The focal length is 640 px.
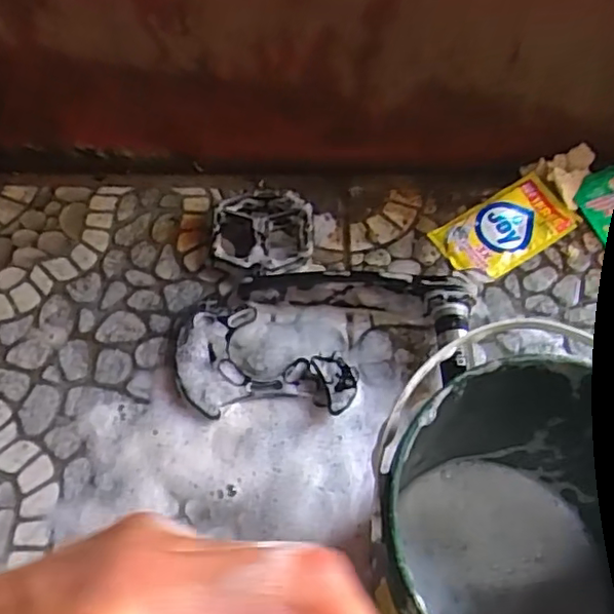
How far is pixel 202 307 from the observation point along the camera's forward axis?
1.906 feet

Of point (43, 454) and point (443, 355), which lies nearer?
point (443, 355)

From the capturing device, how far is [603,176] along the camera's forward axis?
0.67 meters

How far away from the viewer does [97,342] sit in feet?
1.90

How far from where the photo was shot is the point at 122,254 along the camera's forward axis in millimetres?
627

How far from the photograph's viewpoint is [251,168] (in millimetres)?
694

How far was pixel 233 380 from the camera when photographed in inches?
21.55

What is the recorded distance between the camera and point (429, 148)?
0.66m

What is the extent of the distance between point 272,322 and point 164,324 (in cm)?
10.0

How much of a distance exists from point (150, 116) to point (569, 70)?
0.40 m

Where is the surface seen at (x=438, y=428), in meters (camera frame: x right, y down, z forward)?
(0.091, 0.084, 0.441)

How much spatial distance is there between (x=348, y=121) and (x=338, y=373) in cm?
26.6

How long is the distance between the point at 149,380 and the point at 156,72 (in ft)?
0.93

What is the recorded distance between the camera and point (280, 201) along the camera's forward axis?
643mm

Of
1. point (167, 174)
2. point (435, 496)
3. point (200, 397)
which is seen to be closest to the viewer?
point (435, 496)

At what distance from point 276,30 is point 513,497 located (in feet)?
1.39

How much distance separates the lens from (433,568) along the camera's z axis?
44.2 cm

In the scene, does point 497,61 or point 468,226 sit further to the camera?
point 468,226

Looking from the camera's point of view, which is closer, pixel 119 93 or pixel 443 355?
pixel 443 355

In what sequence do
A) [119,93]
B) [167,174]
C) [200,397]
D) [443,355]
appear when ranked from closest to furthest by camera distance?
1. [443,355]
2. [200,397]
3. [119,93]
4. [167,174]

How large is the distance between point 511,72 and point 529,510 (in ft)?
1.25

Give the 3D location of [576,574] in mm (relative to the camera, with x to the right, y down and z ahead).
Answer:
(189, 187, 445)

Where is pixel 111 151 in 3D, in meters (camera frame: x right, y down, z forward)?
(-0.207, -0.165, 0.674)
